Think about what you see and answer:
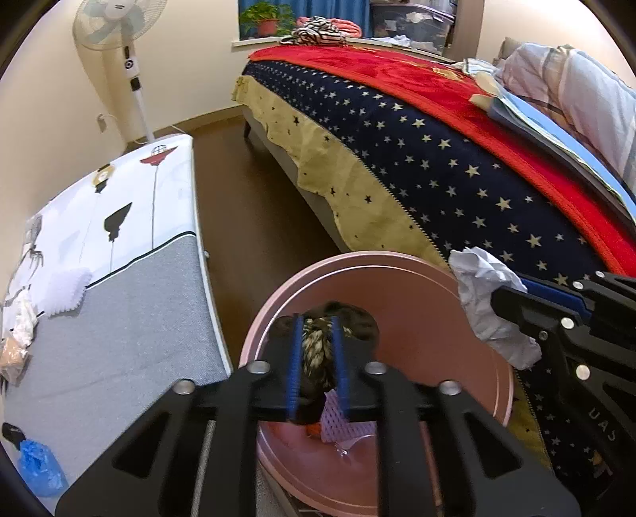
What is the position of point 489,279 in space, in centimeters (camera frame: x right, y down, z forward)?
(8.8, 1.0, 10.4)

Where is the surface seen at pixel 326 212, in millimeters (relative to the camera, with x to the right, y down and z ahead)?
(15, -92, 471)

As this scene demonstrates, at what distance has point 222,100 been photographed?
1.161 metres

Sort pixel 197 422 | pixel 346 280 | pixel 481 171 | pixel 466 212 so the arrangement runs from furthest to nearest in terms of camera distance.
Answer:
1. pixel 346 280
2. pixel 466 212
3. pixel 481 171
4. pixel 197 422

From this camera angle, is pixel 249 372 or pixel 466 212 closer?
pixel 249 372

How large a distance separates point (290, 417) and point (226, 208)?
2.702ft

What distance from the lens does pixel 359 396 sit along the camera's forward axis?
68 millimetres

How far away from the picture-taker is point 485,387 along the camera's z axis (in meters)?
0.178

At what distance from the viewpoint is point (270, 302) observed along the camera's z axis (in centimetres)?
20.2

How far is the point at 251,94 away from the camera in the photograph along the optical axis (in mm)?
701

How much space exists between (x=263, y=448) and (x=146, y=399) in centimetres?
9.9

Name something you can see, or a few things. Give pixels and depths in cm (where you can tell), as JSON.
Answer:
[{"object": "pink round bin", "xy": [397, 278], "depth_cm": 25.4}, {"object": "blue bag", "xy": [37, 467]}, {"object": "fan", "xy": [127, 59]}, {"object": "dark floral cloth scrap", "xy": [316, 346], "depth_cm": 10.9}, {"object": "paper", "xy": [483, 294], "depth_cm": 11.0}]

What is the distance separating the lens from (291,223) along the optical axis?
2.528ft

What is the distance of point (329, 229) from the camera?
48.3 centimetres

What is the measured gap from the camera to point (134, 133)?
98.2cm

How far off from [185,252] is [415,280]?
24.0 centimetres

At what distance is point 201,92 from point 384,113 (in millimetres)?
1359

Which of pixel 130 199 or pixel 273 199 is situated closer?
pixel 130 199
